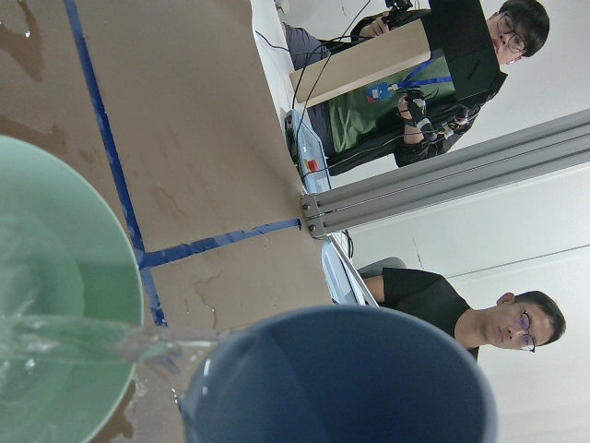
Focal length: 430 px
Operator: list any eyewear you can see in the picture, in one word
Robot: glasses
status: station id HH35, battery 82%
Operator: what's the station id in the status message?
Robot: it's HH35
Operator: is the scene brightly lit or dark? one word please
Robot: bright
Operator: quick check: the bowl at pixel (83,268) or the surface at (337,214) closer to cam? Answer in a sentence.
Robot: It's the bowl at pixel (83,268).
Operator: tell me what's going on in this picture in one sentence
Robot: water is being poured between a blue cup and a green bowl over a wet brown table marked with blue tape, while two people sit in the background.
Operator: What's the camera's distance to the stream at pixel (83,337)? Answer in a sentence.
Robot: It's 19.7 cm away.
